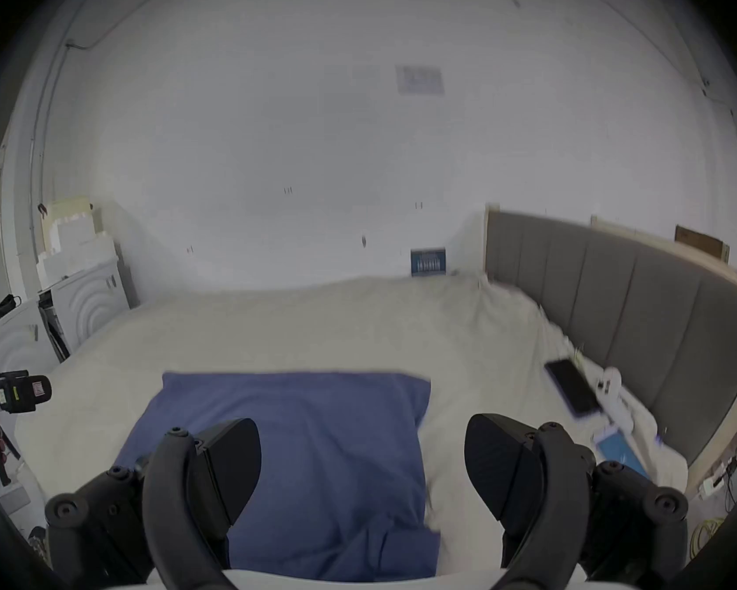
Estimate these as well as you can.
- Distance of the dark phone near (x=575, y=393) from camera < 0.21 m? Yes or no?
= no
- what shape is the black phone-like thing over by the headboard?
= it's a flat rectangle, longer than it is wide.
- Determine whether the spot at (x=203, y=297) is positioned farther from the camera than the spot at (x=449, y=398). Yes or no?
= yes
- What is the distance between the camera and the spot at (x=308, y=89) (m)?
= 0.900
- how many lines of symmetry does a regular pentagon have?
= five
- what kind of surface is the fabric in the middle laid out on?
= it's spread out on a bed with a pale cream sheet.
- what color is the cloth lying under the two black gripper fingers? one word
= blue
